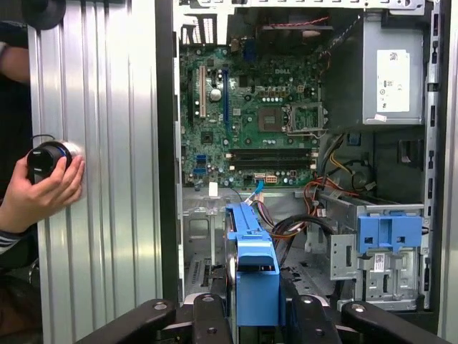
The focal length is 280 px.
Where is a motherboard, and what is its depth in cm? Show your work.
Location: (253, 116)
Endpoints: (252, 48), (252, 185)
Span in the image = 185 - 48 = 137 px
True span ≈ 23.3 cm
Depth = focal length * true span / span in the image = 280 * 23.3 / 137 = 47.6 cm
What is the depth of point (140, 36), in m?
0.494
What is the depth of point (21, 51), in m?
0.505
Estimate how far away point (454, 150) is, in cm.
35.1
